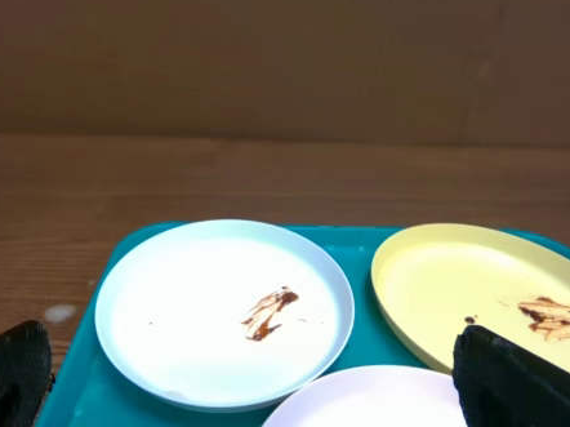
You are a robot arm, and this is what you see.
the back white plate at (223, 311) depth value: 31.8 cm.
left/right shift for the back white plate at (223, 311): 2.1 cm left.
